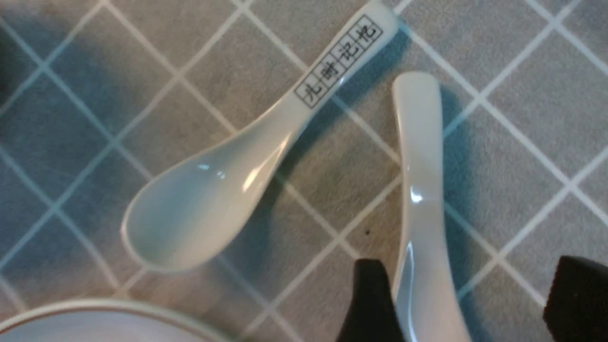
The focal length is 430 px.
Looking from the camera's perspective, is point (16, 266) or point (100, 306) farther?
point (16, 266)

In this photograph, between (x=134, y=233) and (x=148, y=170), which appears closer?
(x=134, y=233)

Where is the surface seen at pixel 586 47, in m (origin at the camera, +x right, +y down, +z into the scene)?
(0.104, -0.050, 0.164)

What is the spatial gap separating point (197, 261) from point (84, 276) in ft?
0.20

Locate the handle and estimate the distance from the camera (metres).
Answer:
(421,190), 0.169 metres

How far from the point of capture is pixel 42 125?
18.8 cm

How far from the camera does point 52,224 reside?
0.19m

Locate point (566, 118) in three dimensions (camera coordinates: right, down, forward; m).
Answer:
(0.097, -0.023, 0.164)

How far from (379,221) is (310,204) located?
0.03m

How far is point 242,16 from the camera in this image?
0.589ft

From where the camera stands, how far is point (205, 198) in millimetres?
169

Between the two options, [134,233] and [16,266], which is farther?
[16,266]

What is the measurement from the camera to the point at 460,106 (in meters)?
0.17

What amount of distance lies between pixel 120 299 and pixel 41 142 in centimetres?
7.6

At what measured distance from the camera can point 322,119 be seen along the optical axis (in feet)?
0.57

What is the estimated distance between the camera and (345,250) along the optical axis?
0.17 meters

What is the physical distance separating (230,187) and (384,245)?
65 mm

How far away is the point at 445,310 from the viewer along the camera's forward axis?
0.547 ft
